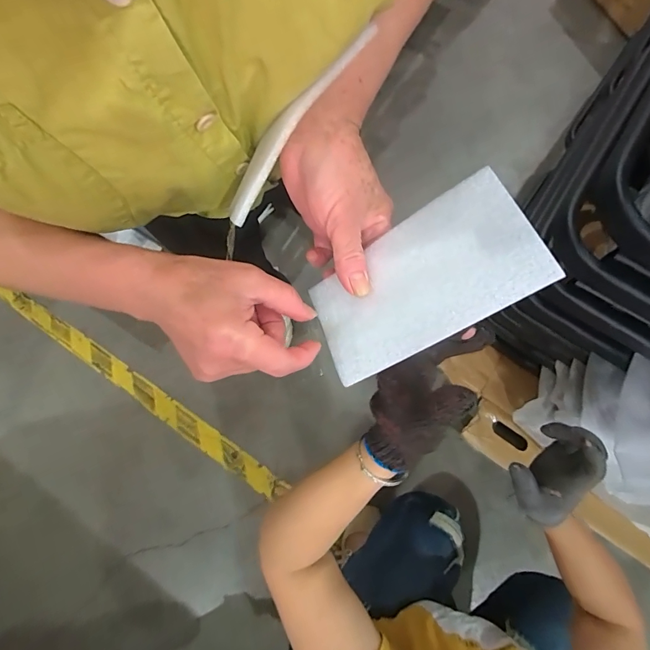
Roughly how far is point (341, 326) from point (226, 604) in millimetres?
1057

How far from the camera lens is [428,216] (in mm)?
246

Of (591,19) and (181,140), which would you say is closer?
(181,140)

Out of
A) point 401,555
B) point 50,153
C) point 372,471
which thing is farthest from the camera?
point 401,555

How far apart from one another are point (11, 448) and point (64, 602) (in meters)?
0.500

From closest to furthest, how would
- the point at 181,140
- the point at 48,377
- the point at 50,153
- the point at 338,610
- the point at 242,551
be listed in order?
the point at 50,153
the point at 181,140
the point at 338,610
the point at 242,551
the point at 48,377

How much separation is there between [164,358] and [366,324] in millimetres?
1024

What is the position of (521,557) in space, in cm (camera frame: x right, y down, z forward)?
(48.7, 57.4, 97.7)

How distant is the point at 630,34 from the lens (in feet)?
4.670

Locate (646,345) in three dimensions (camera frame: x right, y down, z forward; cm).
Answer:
(45.3, 2.9, 55.7)

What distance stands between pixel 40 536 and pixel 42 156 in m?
1.488

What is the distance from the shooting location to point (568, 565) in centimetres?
51.2

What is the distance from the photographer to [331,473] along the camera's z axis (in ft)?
1.244

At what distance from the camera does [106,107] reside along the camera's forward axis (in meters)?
0.185

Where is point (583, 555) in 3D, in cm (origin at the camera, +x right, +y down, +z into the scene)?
(32.5, 28.9, 49.6)

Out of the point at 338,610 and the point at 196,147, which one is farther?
the point at 338,610

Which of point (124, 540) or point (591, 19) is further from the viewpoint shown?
point (591, 19)

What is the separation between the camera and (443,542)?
2.213ft

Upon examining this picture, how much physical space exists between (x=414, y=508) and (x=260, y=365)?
59.7cm

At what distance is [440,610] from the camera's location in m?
0.557

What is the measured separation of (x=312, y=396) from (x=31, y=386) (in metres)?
0.901

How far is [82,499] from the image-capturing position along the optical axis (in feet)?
3.659

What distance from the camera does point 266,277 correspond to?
25.2 centimetres
